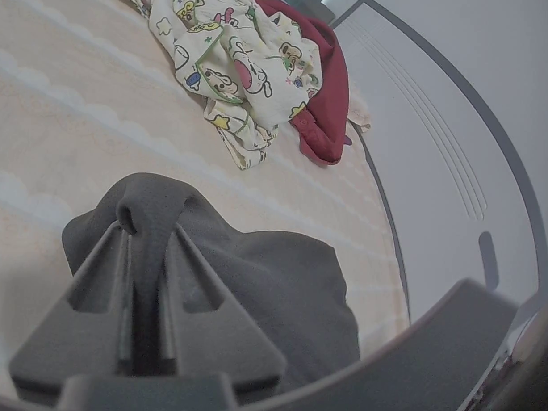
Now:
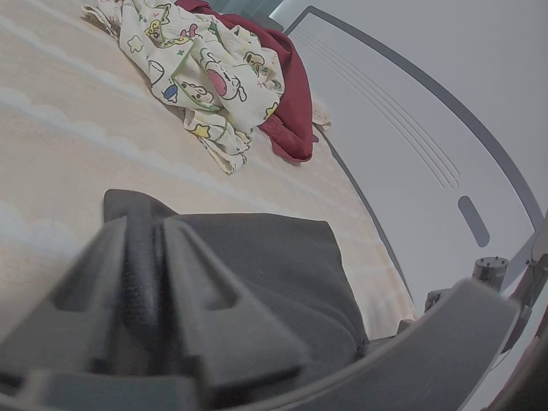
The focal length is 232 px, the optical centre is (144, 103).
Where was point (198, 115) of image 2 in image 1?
[218, 105]
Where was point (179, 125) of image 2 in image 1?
[198, 114]
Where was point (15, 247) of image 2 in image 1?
[17, 215]
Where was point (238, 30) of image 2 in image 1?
[278, 17]
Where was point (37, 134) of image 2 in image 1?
[51, 114]
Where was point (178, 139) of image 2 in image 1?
[194, 128]
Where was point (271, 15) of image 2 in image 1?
[324, 1]
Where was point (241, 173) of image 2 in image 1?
[256, 169]
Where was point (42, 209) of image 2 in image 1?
[46, 184]
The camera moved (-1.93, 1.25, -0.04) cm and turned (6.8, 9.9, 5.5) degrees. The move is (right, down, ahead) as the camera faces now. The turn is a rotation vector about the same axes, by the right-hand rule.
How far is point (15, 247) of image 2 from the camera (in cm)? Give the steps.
In image 1: (17, 215)
Lens distortion: too large to triangulate
Estimated depth ≈ 8.5 cm
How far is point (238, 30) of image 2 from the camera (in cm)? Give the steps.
In image 1: (278, 17)
Lens distortion: too large to triangulate
Estimated depth ≈ 37.5 cm
